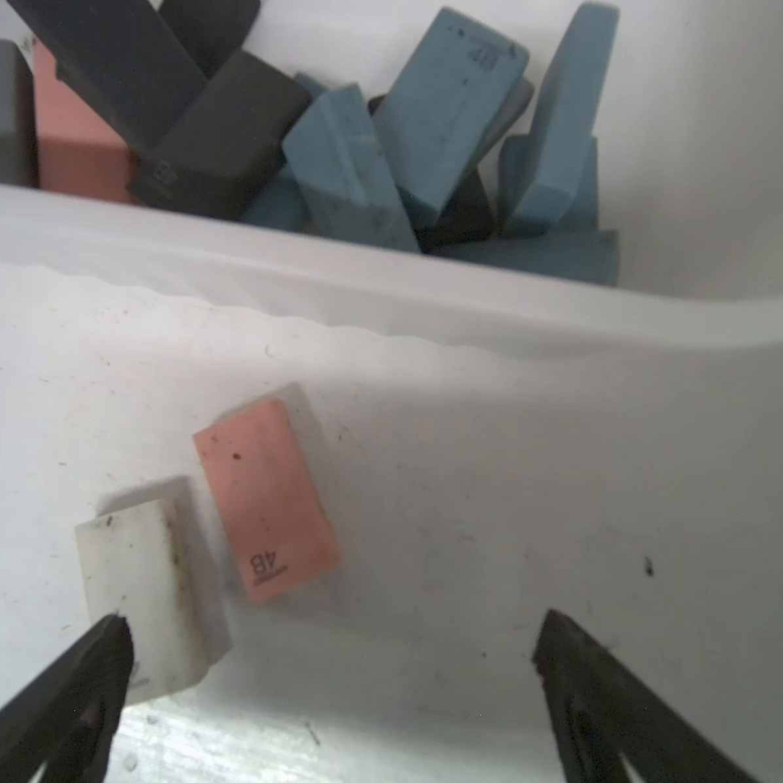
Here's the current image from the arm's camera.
If someone blew on the white eraser at (143,591) from the side facing the middle of the photo, which way would it drift in the image, right or left? Answer: left
Starting your eye at the pink eraser at (267,503) in the image and moving it to the white eraser at (143,591), does your gaze move right or left? Answer: left
